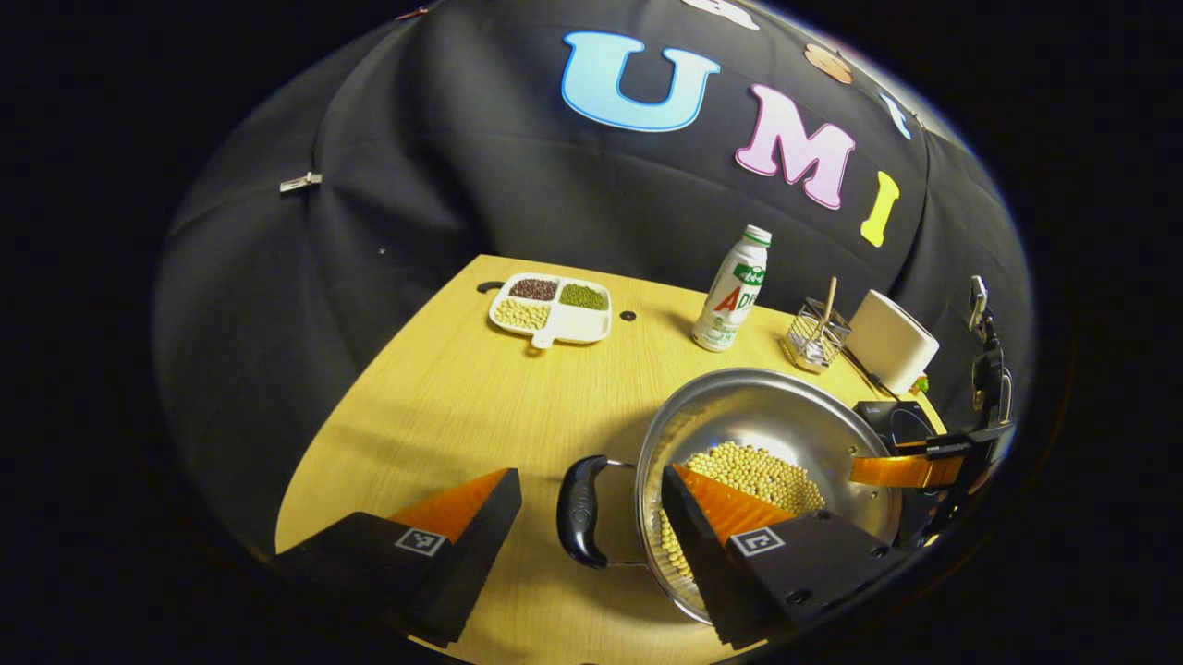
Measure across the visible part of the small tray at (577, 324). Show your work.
True size ≈ 16.2 cm
Opposite edges: (491, 304), (611, 319)
Apparent size = √((611 - 491)² + (319 - 304)²) = 121 px
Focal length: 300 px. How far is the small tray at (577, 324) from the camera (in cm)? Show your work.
Distance from the camera = focal length · true size / apparent size = 300 · 16.2 / 121 = 40.2 cm
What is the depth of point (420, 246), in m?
0.511
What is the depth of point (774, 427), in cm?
25.4
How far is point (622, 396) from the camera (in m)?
0.302
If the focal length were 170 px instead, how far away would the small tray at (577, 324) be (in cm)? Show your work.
Distance from the camera = focal length · true size / apparent size = 170 · 16.2 / 121 = 22.8 cm
